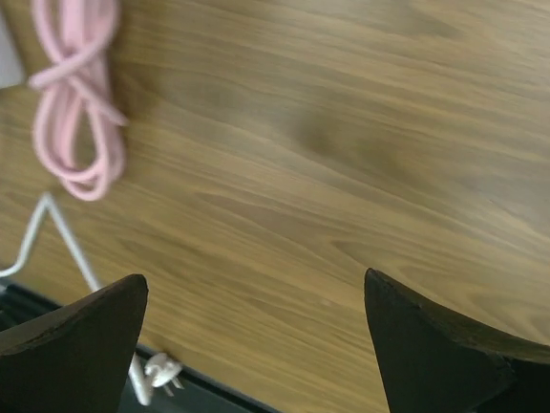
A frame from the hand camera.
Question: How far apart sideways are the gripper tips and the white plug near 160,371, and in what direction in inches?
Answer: left 3.6 inches

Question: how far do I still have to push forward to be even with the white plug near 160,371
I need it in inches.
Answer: 1.7 inches

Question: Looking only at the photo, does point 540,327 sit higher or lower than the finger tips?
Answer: lower

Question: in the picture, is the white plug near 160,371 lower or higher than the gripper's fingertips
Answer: lower

